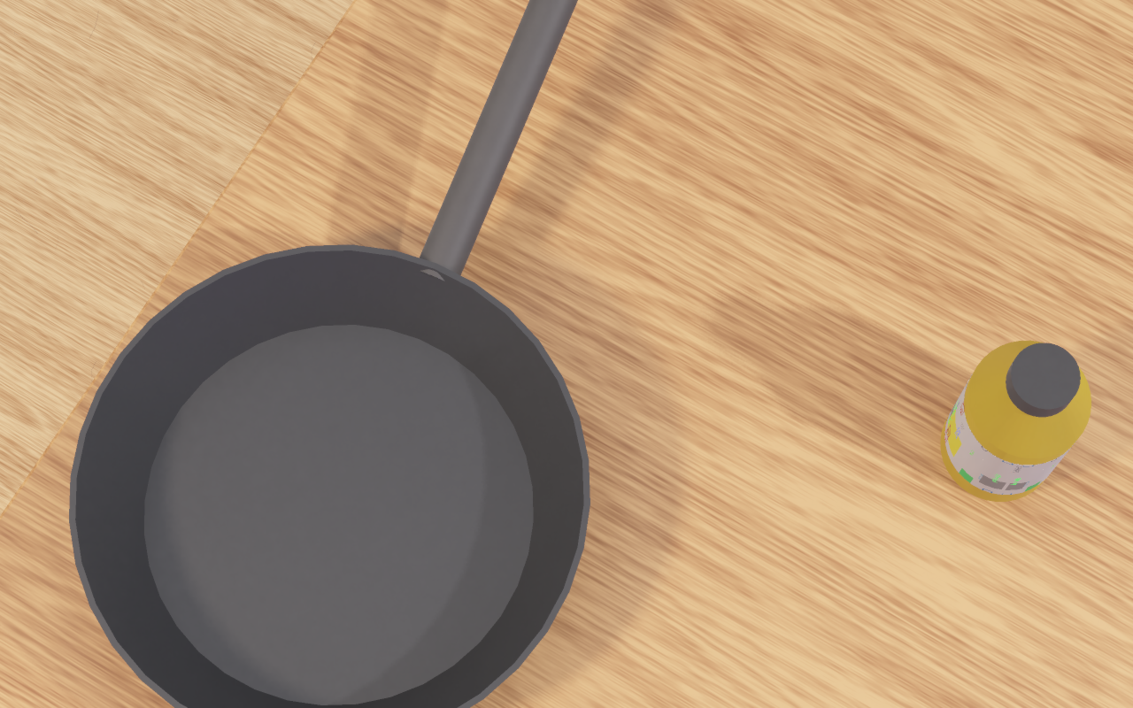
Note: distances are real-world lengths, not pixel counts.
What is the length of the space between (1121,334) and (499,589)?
328 mm

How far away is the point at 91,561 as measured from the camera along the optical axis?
3.442 ft

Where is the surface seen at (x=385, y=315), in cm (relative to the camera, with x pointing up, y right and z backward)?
(1.9, -8.8, -111.2)

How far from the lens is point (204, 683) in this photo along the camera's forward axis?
1.051 m

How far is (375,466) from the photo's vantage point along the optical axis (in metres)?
1.097

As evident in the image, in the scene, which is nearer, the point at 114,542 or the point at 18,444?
the point at 114,542

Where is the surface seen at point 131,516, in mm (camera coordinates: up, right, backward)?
(-77, -206, -1083)

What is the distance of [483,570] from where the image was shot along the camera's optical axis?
42.61 inches

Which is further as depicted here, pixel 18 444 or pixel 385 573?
pixel 18 444

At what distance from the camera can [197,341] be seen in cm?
109.6

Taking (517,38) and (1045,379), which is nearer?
(1045,379)

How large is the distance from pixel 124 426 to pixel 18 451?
2.277 ft

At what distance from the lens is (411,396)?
1108 millimetres

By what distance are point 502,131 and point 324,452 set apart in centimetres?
17.6

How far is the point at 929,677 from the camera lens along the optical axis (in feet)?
3.511

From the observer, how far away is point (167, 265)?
1.784 metres

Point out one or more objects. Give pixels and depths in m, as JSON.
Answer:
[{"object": "pan", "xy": [340, 466], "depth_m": 1.098}]

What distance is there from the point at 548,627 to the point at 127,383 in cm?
23.1
